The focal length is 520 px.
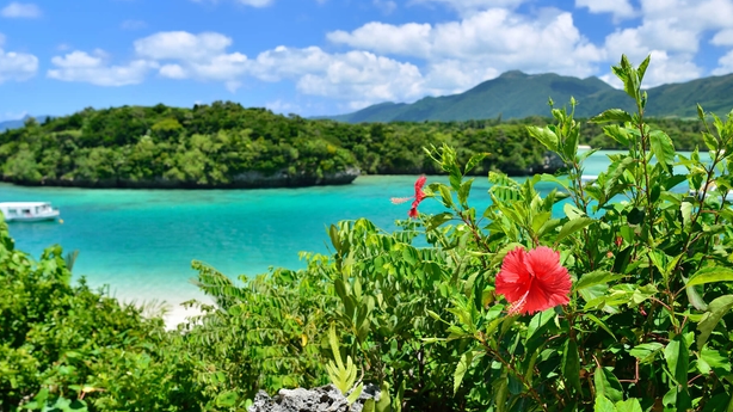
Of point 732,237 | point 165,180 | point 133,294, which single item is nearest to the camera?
point 732,237

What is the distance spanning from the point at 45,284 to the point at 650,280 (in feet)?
11.6

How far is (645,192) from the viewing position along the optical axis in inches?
52.9

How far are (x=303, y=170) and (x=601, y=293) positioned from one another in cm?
5476

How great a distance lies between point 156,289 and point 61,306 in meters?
15.2

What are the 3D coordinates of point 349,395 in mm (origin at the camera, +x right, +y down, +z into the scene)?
(-48, 522, 1433)

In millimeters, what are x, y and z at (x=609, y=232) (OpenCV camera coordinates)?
(613, 66, 1333)

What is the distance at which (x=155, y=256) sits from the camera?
23276 millimetres

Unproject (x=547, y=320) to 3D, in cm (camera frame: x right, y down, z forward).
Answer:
(36, 23, 104)

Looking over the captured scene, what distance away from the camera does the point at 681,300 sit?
129 centimetres

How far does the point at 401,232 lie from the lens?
209cm

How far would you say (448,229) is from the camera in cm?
205

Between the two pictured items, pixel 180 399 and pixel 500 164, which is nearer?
pixel 180 399

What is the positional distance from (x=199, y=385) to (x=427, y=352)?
1215 mm

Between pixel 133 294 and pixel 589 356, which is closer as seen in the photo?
pixel 589 356

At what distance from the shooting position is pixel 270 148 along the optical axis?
54207 millimetres

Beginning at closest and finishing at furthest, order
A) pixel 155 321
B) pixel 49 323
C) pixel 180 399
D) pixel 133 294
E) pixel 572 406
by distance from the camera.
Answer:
1. pixel 572 406
2. pixel 180 399
3. pixel 49 323
4. pixel 155 321
5. pixel 133 294

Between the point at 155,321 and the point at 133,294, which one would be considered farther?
the point at 133,294

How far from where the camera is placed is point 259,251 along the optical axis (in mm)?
24629

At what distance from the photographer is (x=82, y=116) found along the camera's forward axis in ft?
212

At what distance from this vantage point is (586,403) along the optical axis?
121 centimetres

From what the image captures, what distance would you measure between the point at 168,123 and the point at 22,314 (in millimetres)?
60121

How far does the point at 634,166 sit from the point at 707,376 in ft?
1.61
